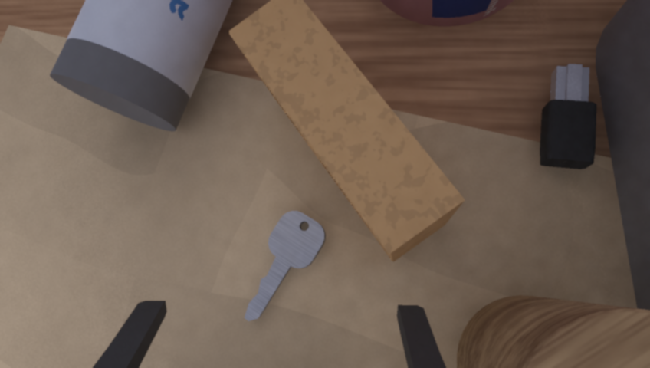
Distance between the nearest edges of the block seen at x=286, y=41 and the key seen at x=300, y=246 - 1.5cm
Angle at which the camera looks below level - 74 deg
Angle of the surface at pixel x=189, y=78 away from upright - 6 deg
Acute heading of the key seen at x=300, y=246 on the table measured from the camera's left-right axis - 58 deg
